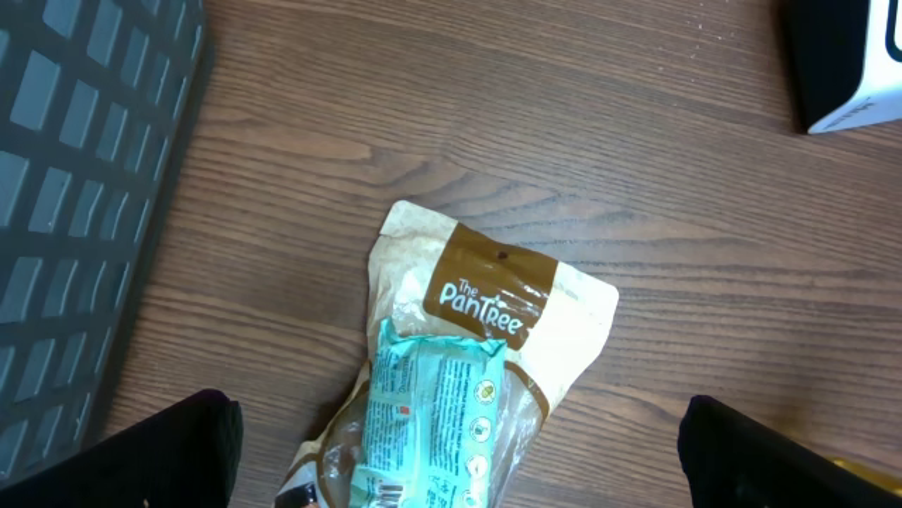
Input: In the direction the gripper is pointing, how far off is the brown snack bag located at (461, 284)? I need it in cm. Return JSON.
Output: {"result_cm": 16.5}
Input: distance left right from fingers to the brown snack bag? I need it in cm. Return JSON. Use signs: + is right.
Output: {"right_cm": 0.5}
Input: Along the approach axis only, how far from the fingertips to the teal packet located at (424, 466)? I need it in cm. Return JSON.
Output: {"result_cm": 10.0}
Input: Measure the sideways offset of the teal packet from the jaws. I need it in cm. Return JSON. Positive means right.
Output: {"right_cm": -1.5}
Input: What's the tool-frame vertical offset between the gripper's line and the teal packet? I need it in cm. Return JSON. Count up as positive.
Output: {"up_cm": -13.8}
